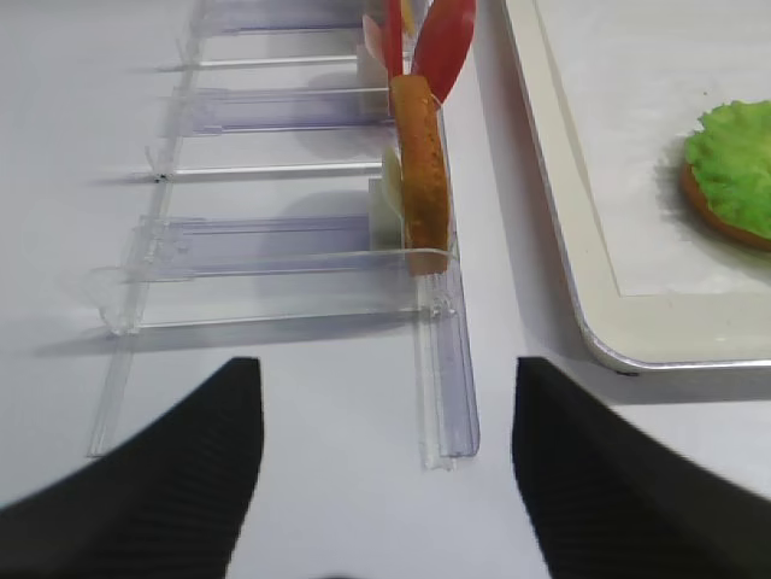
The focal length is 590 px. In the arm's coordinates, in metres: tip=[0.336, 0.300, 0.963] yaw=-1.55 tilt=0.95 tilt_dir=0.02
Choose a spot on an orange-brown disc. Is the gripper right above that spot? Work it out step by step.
Orange-brown disc: at (422, 158)
Going straight down, the gripper lands at: (389, 530)
Gap right in the image: about 0.015 m
Gap up in the image: about 0.132 m
Image right, in the arm's axes = (cos(yaw), sin(yaw)) = (cos(-1.55), sin(-1.55)) = (0.021, -1.000)
Image up, in the arm's axes = (-sin(yaw), cos(yaw)) = (1.000, 0.021)
Move = gap right * image right + gap up * image up = 0.015 * (0.021, -1.000) + 0.132 * (1.000, 0.021) = (0.132, -0.012) m
Target = tip + move = (0.336, 0.300) + (0.132, -0.012) = (0.468, 0.288) m
Distance to move = sqrt(0.132^2 + (-0.012)^2) = 0.133 m
Lined up (within 0.02 m)? 0.133 >= 0.02, so no
